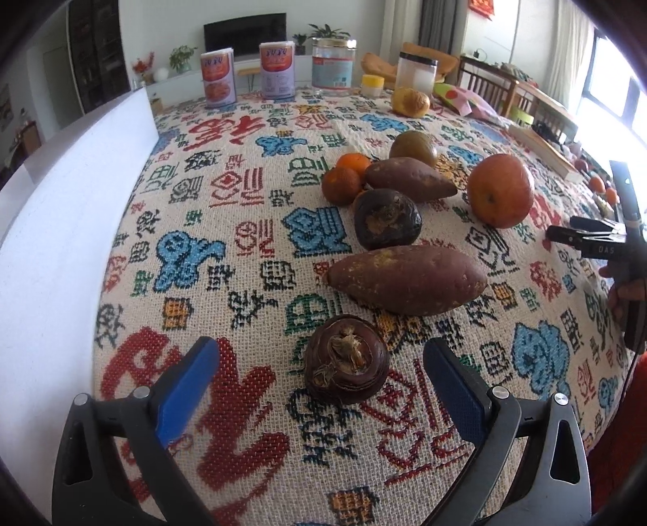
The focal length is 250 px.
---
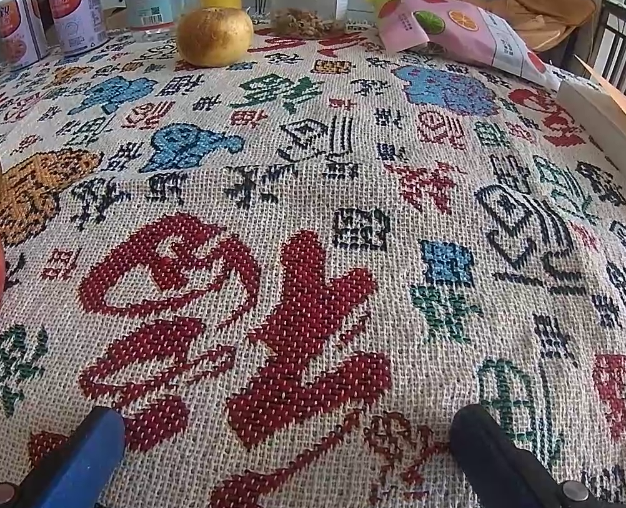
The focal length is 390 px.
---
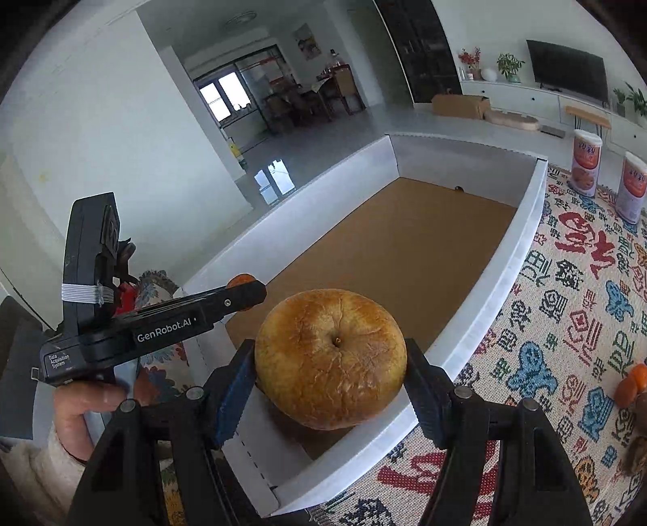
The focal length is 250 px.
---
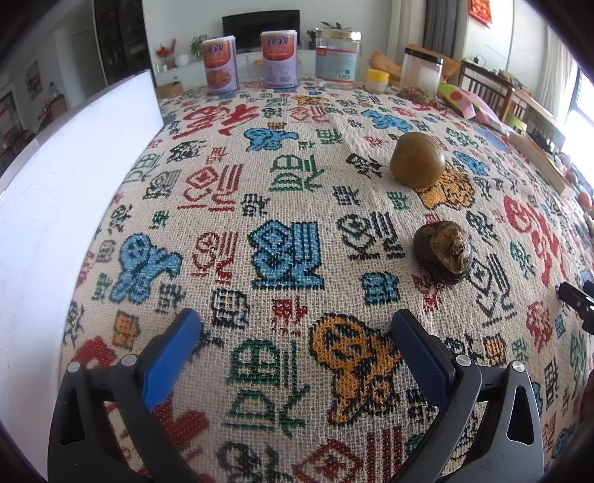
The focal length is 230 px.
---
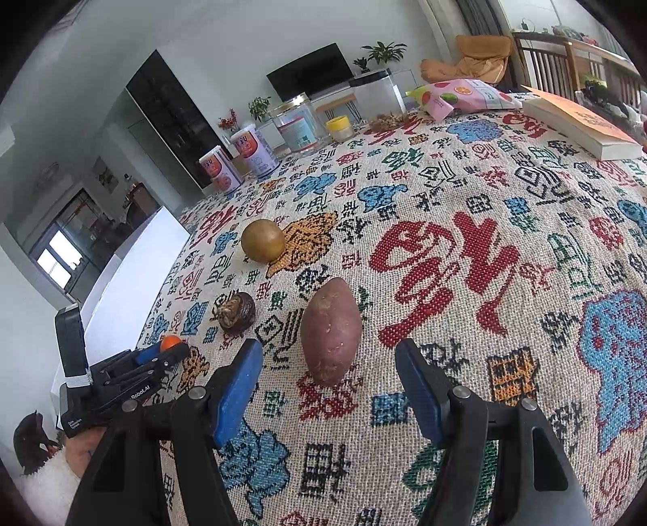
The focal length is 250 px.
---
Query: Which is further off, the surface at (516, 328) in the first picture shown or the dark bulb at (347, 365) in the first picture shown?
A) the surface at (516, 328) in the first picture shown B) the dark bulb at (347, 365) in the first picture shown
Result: A
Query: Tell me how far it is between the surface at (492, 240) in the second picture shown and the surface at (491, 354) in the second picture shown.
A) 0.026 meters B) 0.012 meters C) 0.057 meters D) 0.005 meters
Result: C
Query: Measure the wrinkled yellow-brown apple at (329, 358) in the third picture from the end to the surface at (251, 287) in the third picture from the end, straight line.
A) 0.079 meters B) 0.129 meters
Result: B
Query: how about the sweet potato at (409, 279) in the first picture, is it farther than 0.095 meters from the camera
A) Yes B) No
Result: A
